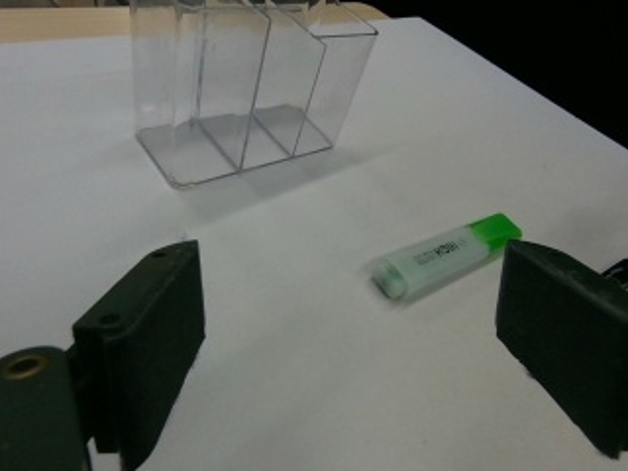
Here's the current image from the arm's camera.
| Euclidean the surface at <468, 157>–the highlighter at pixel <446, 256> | 15 centimetres |
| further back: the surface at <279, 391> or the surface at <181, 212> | The surface at <181, 212> |
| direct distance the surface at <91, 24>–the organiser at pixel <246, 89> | 26 centimetres |
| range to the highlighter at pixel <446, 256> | 25 centimetres |
